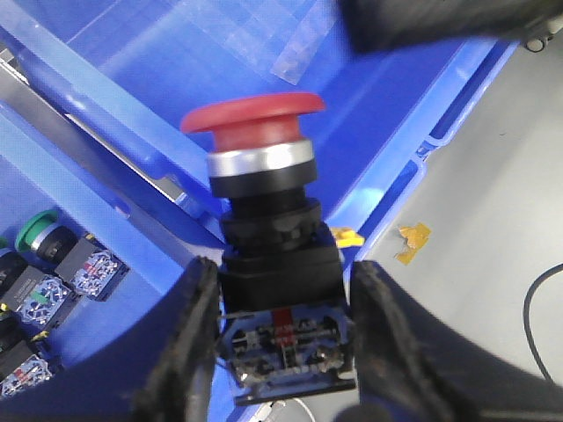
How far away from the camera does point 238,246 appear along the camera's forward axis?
113mm

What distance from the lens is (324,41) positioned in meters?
0.46

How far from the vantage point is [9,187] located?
362 millimetres

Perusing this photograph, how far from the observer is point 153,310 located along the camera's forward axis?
0.09m

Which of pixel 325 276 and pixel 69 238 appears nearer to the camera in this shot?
pixel 325 276

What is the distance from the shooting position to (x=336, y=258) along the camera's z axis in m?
0.11

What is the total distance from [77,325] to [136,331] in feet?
0.99

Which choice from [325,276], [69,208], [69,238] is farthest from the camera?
[69,238]

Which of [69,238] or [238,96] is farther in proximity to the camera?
[238,96]

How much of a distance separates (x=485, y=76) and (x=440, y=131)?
157mm

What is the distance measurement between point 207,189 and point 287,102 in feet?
0.45

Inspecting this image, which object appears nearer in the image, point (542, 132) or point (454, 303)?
point (454, 303)

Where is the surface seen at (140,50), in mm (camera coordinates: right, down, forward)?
(-136, -136, 418)

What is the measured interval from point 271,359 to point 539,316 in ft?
3.89

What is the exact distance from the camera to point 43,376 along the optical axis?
302 millimetres

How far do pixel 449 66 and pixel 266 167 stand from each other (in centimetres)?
20.2

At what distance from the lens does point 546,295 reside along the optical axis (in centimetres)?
109.3

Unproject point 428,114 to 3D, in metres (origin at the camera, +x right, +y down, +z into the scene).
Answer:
(0.087, -0.047, 0.259)

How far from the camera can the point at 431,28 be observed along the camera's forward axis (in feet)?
0.47

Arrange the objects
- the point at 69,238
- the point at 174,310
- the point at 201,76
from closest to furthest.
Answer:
the point at 174,310
the point at 69,238
the point at 201,76

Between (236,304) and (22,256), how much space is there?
290mm

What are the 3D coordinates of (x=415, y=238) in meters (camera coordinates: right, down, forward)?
(0.346, 0.119, 1.129)

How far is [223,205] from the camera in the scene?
0.24 meters
